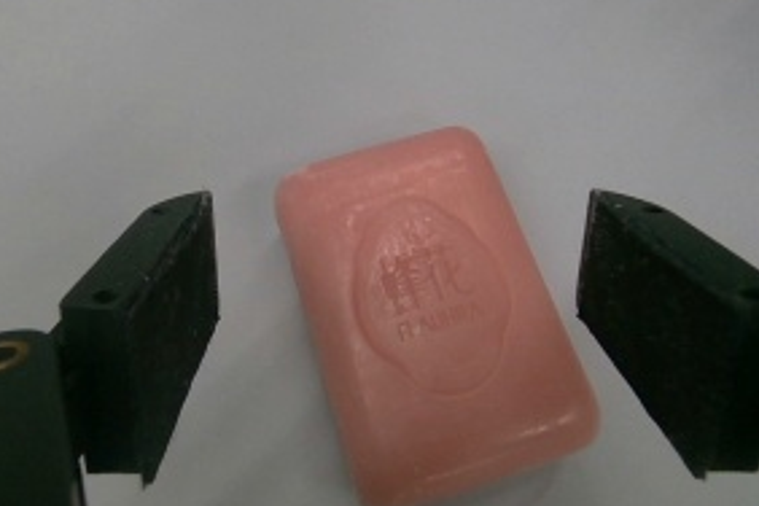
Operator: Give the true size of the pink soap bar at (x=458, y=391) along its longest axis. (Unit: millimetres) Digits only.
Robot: 75
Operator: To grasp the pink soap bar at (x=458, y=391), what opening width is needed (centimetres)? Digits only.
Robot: 5.0
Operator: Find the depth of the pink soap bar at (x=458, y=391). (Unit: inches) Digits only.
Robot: 4.6
